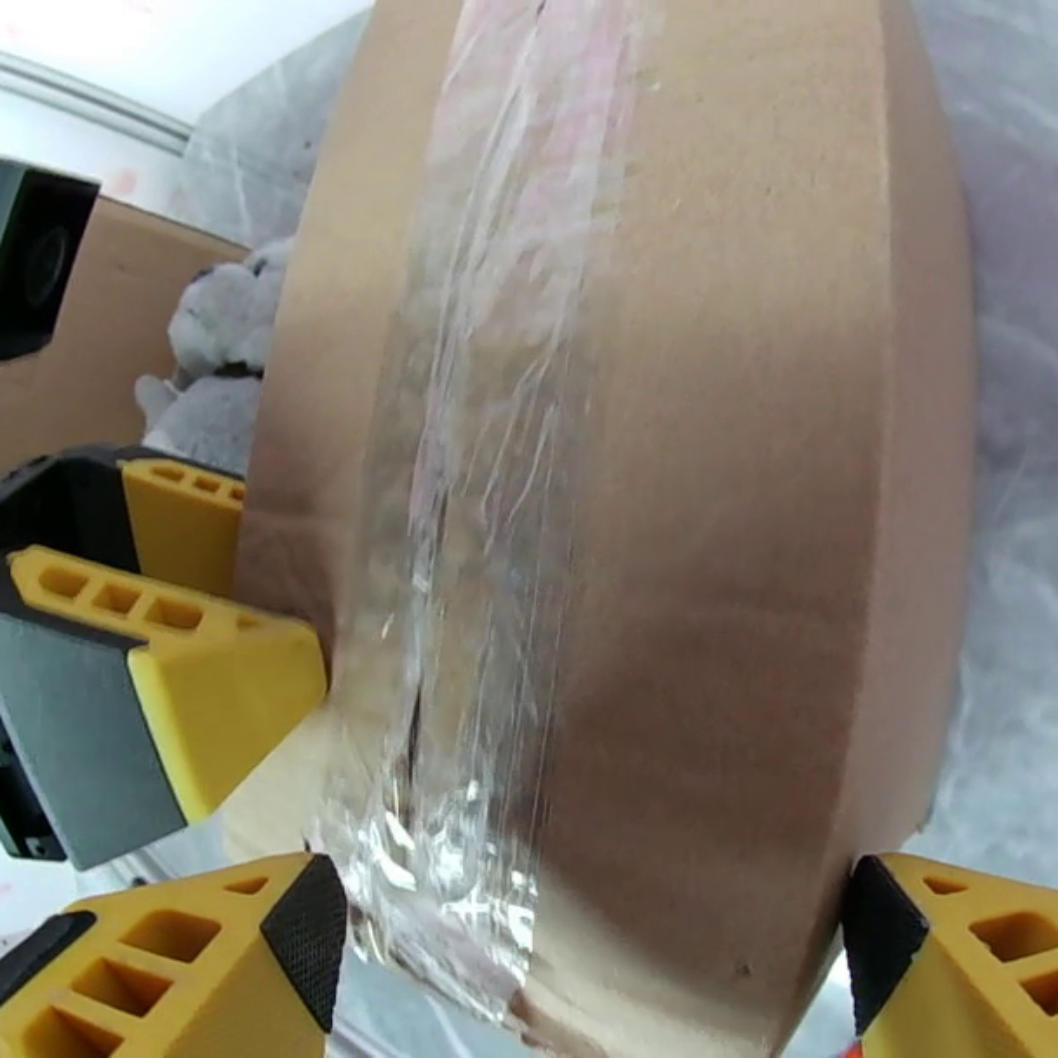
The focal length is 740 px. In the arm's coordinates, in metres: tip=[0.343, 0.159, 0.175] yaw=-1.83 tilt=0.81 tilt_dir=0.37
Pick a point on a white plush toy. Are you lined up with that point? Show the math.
White plush toy: pixel (202, 409)
Going straight down, the gripper lands at: (604, 896)
Offset right in the image ~ -0.231 m
Offset up in the image ~ 0.130 m
Image right, in the arm's axes = (cos(yaw), sin(yaw)) = (cos(-1.83), sin(-1.83)) = (-0.256, -0.967)
Image up, in the arm's axes = (-sin(yaw), cos(yaw)) = (0.967, -0.256)
Move = offset right * image right + offset up * image up = -0.231 * (-0.256, -0.967) + 0.130 * (0.967, -0.256) = (0.185, 0.190) m
Goal = tip + move = (0.343, 0.159) + (0.185, 0.190) = (0.528, 0.349) m
Distance to move = sqrt(0.185**2 + 0.190**2) = 0.265 m
Lined up (within 0.02 m)? 0.265 >= 0.02, so no
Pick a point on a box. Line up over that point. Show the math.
Box: pixel (613, 468)
Going straight down, the gripper lands at: (604, 896)
Offset right in the image ~ 0.004 m
Offset up in the image ~ 0.057 m
Image right, in the arm's axes = (cos(yaw), sin(yaw)) = (cos(-1.83), sin(-1.83)) = (-0.256, -0.967)
Image up, in the arm's axes = (-sin(yaw), cos(yaw)) = (0.967, -0.256)
Move = offset right * image right + offset up * image up = 0.004 * (-0.256, -0.967) + 0.057 * (0.967, -0.256) = (0.054, -0.018) m
Goal = tip + move = (0.343, 0.159) + (0.054, -0.018) = (0.397, 0.141) m
Distance to move = sqrt(0.054**2 + (-0.018)**2) = 0.057 m
Lined up before the move (within 0.02 m)? 0.057 >= 0.02, so no
